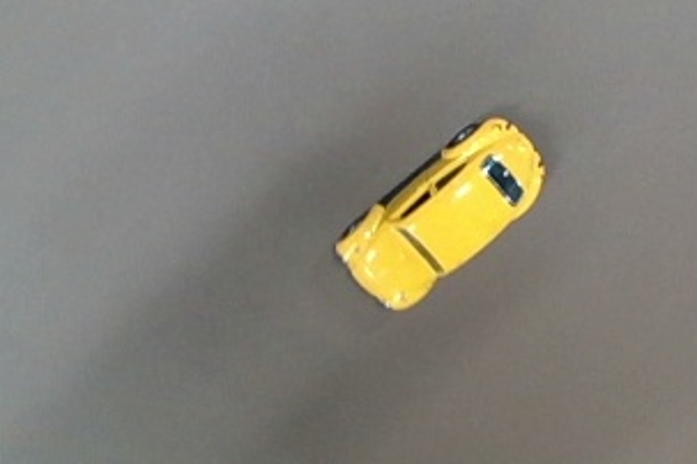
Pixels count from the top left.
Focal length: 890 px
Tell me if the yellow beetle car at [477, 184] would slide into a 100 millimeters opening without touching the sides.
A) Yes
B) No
A)
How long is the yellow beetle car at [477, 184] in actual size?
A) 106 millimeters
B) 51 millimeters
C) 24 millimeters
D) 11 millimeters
A)
